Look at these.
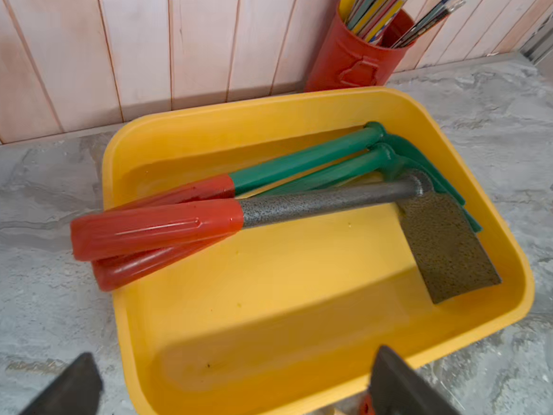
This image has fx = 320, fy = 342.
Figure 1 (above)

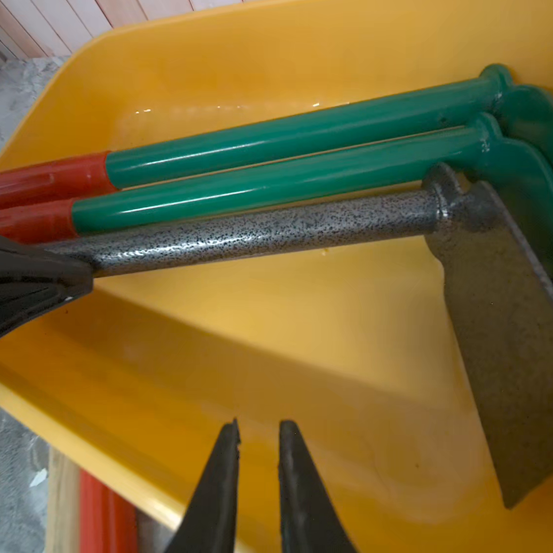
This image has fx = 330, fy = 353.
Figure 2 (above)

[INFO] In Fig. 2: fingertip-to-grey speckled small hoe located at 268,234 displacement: right by 0.00 metres; up by 0.03 metres; forward by 0.08 metres
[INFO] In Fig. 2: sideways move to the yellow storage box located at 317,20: right by 0.03 metres
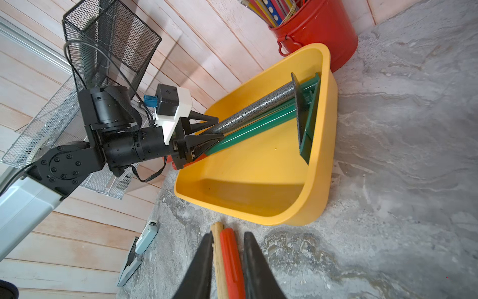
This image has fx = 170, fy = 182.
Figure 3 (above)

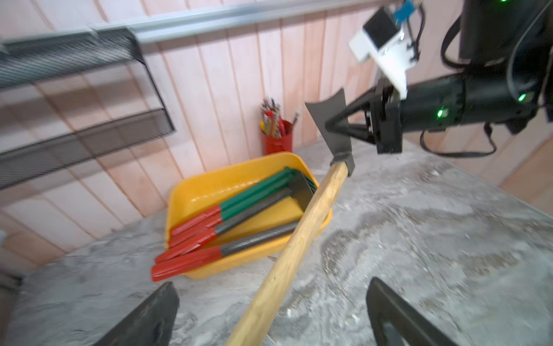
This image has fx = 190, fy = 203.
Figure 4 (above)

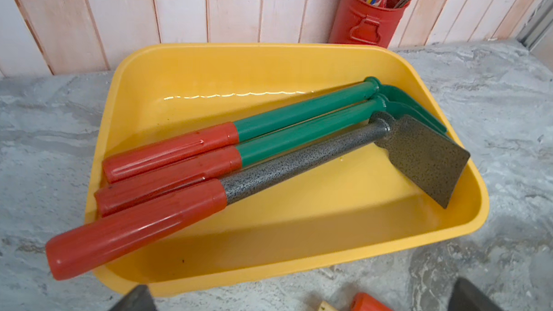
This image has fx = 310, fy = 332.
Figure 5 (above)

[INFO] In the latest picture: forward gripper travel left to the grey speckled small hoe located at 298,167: 0.18 metres
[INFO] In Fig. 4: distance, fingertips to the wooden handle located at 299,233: 0.14 metres
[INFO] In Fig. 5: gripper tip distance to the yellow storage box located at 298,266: 0.14 metres
